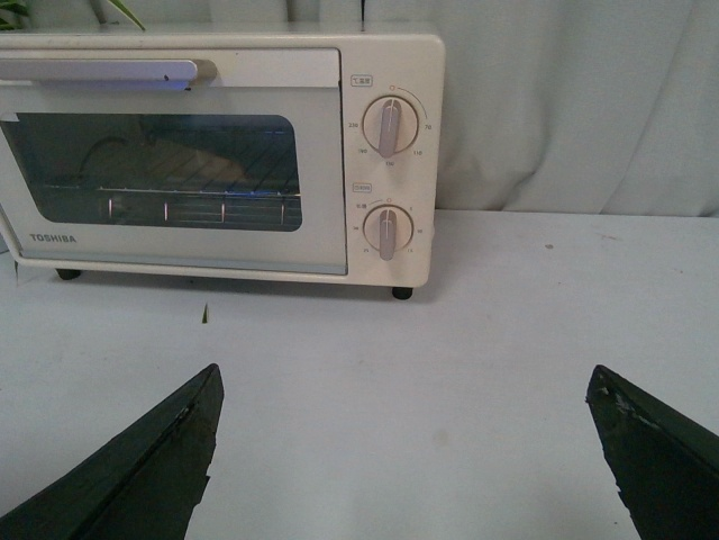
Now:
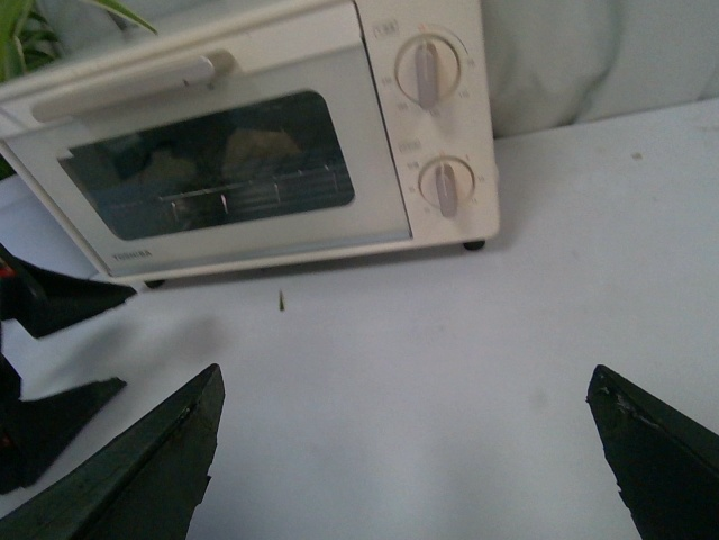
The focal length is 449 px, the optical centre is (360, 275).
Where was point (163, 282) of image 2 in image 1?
[79, 274]
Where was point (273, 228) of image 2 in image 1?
[214, 240]
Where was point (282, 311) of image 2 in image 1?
[204, 323]
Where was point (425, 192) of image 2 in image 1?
[367, 233]
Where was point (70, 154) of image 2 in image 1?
[16, 119]
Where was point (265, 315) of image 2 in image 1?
[186, 325]
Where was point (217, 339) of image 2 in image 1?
[129, 340]
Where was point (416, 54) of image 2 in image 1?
[383, 108]
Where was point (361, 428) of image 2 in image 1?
[267, 445]
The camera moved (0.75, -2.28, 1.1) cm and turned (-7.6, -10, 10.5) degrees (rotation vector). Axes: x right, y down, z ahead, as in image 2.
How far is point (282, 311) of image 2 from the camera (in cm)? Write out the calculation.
Match in image 1: (204, 323)
Lens distortion: small
Without the rotation = (204, 323) rotated by (7.6, 10, -10.5) degrees = (294, 282)
Parallax in y = 282 - 311 = -29 px
Pixels from centre = 282 - 275 = 7 px
Depth = (focal length · move down - pixels from centre · move ahead) / parallax = (449 · (-2.28) - 7 · 1.1) / (-29) = (-1023.72 - 7.7) / (-29) = -1031.42 / (-29) = 35.6 cm
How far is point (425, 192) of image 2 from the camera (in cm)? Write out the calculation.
Match in image 1: (367, 233)
Lens distortion: small
Without the rotation = (367, 233) rotated by (7.6, 10, -10.5) degrees = (433, 163)
Parallax in y = 163 - 192 = -29 px
Pixels from centre = 163 - 275 = -112 px
Depth = (focal length · move down - pixels from centre · move ahead) / parallax = (449 · (-2.28) - (-112) · 1.1) / (-29) = (-1023.72 - (-123.2)) / (-29) = -900.52 / (-29) = 31.1 cm
